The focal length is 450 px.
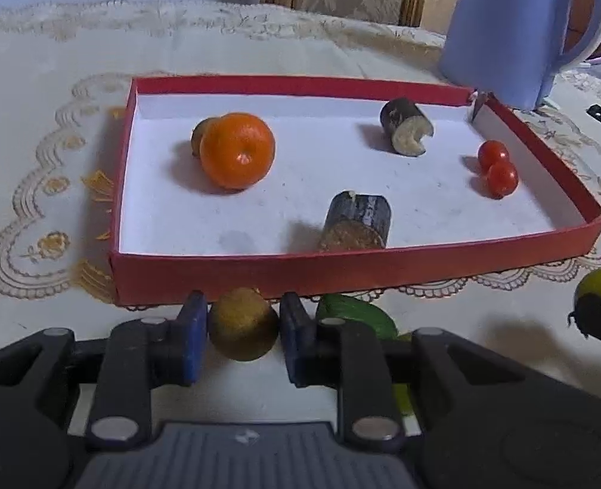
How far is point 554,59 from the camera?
45.0cm

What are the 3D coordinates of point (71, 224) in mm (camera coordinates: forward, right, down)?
(228, -128, -9)

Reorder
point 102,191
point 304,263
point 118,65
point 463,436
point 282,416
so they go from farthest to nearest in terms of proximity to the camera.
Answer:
point 118,65 → point 102,191 → point 304,263 → point 282,416 → point 463,436

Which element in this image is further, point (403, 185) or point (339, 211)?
point (403, 185)

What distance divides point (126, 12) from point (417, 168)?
486 mm

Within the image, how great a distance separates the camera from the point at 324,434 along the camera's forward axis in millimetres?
65

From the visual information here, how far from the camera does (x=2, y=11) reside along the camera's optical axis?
519mm

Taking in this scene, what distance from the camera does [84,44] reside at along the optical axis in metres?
0.43

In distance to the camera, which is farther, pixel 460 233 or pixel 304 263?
pixel 460 233

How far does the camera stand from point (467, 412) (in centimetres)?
6.8

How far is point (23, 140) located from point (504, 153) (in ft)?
1.23

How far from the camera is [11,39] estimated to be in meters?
0.43

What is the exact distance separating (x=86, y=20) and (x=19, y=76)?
20.5cm

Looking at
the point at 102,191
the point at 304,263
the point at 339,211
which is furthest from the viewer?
the point at 102,191

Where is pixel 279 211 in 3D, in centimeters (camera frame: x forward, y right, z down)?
(26.6, -1.3, -2.0)

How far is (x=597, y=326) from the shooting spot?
174 mm

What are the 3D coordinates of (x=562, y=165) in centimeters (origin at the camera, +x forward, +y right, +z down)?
(31.5, 21.6, -5.7)

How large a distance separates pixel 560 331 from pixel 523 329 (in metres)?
0.03

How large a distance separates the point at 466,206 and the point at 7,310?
29.4 centimetres

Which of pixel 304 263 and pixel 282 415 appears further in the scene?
pixel 304 263

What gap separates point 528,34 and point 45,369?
54.3 centimetres

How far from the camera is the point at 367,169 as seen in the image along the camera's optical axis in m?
0.32

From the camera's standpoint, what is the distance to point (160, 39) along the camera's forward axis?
46.7 cm
